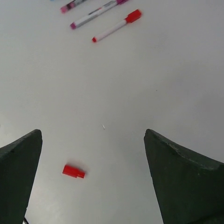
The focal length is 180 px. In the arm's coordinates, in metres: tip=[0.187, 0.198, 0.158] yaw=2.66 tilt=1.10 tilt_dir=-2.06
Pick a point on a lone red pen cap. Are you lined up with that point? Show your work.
Lone red pen cap: pixel (73, 171)
Where the gripper would land if lowered vertically: (92, 140)
Offset right in the picture ≈ -0.029 m
Offset up in the picture ≈ -0.047 m
Picture right, in the arm's axes = (cos(yaw), sin(yaw)) = (cos(2.66), sin(2.66)) = (-0.886, 0.463)
Picture up, in the arm's axes = (-sin(yaw), cos(yaw)) = (-0.463, -0.886)
Move = offset right × picture right + offset up × picture up = -0.029 × (-0.886, 0.463) + (-0.047) × (-0.463, -0.886) = (0.047, 0.028) m
Target = tip + move = (0.187, 0.198) + (0.047, 0.028) = (0.234, 0.226) m
Length of the move = √(0.047² + 0.028²) = 0.055 m
Lined up (within 0.02 m)? 0.055 ≥ 0.02, so no
